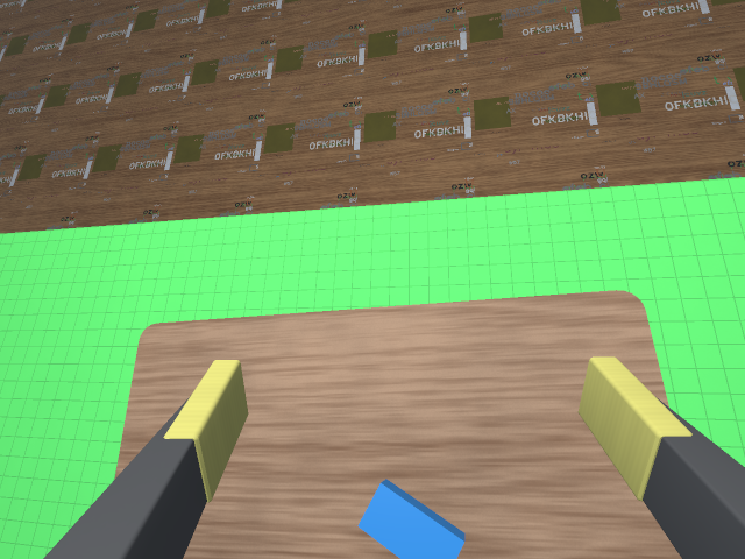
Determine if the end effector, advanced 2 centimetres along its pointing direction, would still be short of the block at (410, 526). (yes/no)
yes

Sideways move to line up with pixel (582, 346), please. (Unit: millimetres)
right 100 millimetres

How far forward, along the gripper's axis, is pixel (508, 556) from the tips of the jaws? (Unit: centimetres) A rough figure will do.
4 centimetres

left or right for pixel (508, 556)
right

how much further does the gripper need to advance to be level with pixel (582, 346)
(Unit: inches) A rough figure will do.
4 inches

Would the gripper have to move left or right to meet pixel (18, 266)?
left

